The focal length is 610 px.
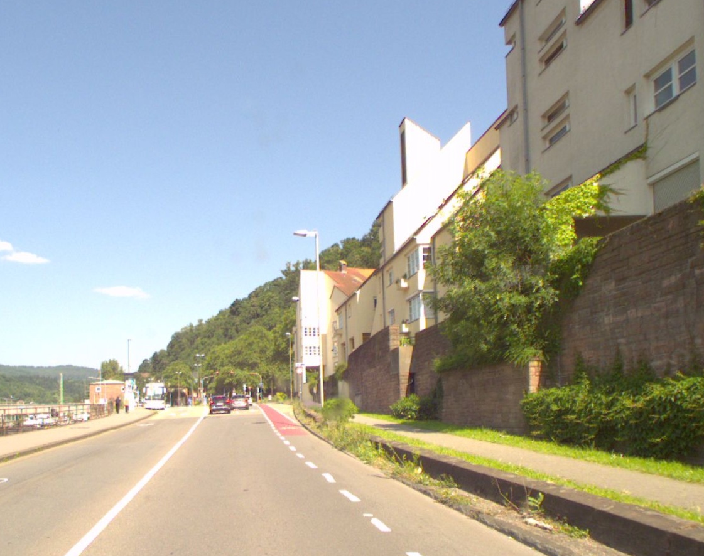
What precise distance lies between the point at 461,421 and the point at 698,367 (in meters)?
9.41

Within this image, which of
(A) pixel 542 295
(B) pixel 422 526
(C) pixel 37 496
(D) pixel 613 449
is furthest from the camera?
(A) pixel 542 295

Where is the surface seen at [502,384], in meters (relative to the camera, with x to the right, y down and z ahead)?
(4.04, 3.07, 18.19)

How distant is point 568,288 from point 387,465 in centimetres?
743

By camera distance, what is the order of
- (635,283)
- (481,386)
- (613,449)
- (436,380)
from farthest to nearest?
(436,380) > (481,386) > (635,283) > (613,449)

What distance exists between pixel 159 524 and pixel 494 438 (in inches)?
404

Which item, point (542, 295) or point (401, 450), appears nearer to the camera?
point (401, 450)

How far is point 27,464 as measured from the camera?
13.5 m

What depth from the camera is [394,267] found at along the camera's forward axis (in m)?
42.6

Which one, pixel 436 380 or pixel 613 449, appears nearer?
pixel 613 449

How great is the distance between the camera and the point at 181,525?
664 centimetres

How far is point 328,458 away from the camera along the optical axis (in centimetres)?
1457

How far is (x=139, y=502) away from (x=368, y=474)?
5.01m

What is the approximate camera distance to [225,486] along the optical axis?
9.67m

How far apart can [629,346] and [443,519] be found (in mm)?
8297

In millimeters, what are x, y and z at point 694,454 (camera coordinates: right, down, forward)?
(5523, 3004, 11250)

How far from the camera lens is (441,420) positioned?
2275 centimetres

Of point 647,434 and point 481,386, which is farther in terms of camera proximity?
point 481,386

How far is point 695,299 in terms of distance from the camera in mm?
12802

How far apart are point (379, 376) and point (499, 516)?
81.4 feet

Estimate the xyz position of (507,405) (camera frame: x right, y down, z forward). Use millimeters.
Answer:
(4137, 3555, 17877)

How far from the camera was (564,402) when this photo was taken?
48.0 feet

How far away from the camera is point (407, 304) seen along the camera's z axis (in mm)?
39682
